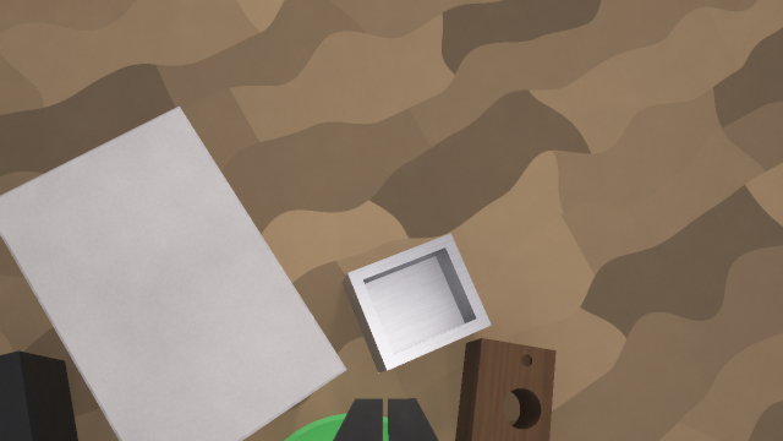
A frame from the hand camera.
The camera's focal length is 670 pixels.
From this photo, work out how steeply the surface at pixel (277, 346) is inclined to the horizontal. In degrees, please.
0
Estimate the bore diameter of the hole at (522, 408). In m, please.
0.025
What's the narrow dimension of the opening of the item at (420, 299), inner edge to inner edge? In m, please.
0.051
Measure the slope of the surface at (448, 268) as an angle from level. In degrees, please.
88
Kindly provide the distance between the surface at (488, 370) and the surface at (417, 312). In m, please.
0.063
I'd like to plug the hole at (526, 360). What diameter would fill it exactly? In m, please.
0.008
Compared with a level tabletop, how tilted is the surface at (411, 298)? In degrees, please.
0
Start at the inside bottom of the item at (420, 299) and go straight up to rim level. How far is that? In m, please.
0.027
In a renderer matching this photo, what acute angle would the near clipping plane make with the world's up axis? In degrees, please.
72
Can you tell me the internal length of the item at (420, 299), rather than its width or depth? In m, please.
0.060
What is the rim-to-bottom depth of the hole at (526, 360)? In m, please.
0.004
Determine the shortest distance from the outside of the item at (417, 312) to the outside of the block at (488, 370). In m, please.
0.005
